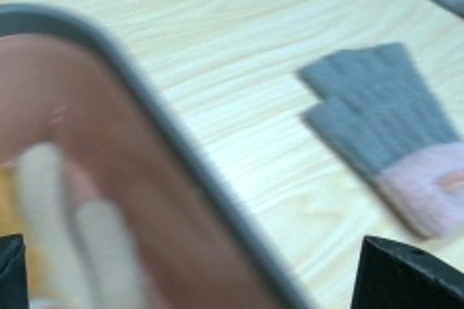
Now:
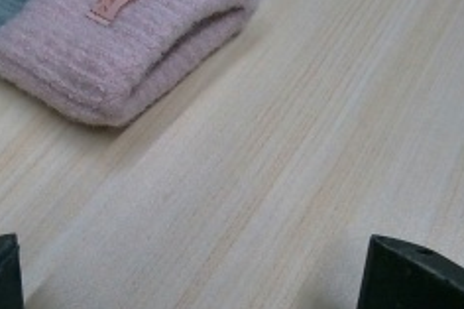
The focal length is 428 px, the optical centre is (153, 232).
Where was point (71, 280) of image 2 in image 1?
hidden
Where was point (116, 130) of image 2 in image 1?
[425, 239]
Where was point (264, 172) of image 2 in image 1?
out of view
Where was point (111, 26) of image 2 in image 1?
[450, 196]
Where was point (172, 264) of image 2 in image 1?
out of view
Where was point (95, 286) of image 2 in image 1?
hidden
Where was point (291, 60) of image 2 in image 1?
out of view
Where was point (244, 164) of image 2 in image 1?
out of view
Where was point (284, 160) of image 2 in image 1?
out of view
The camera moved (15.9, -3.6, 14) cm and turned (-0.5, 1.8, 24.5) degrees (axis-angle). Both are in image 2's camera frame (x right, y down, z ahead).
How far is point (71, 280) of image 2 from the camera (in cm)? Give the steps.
In image 1: hidden, so can't triangulate
Depth: about 10.8 cm
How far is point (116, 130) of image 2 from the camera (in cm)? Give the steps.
In image 1: (425, 239)
Lens distortion: small
Without the rotation = (425, 239) rotated by (0.5, -1.8, -24.5) degrees = (385, 127)
Shift in x = 385 - 116 = 269 px
Pixels from centre = 385 - 153 = 232 px
Depth = (focal length * move right - pixels from centre * move ahead) / shift = (428 * 15.9 - 232 * 14) / 269 = (6805.2 - 3248) / 269 = 3557.2 / 269 = 13.2 cm
